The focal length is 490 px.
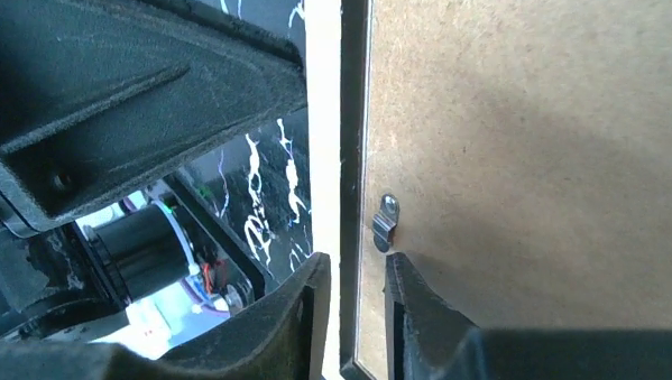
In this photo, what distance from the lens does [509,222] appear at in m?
0.113

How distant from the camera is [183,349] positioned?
78mm

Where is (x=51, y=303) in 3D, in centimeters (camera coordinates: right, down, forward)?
(-16.8, 6.7, 30.0)

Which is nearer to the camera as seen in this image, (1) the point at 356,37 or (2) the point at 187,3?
(1) the point at 356,37

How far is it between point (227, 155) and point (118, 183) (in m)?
0.132

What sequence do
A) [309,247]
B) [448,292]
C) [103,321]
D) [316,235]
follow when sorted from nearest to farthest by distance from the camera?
[448,292]
[316,235]
[309,247]
[103,321]

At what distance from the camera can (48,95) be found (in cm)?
13.2

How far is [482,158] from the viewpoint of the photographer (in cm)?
11.3

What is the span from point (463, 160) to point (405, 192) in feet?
0.090

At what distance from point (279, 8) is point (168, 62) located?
0.056 meters

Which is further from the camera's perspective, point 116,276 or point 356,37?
point 116,276

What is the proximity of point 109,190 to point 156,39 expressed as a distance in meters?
0.043

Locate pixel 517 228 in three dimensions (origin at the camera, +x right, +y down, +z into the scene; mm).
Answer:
(43, 9, 112)

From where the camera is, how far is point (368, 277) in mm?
180

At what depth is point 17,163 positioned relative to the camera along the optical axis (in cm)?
12.8

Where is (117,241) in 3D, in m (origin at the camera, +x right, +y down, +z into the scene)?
(-0.150, 0.036, 0.349)

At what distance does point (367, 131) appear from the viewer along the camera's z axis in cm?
14.4

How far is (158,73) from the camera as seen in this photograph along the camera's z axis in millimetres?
135

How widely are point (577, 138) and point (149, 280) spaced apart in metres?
0.328

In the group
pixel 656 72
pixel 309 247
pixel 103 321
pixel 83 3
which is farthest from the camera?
pixel 103 321

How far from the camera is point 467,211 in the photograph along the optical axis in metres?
0.124

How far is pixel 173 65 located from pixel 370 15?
55 millimetres

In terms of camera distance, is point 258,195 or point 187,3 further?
point 258,195
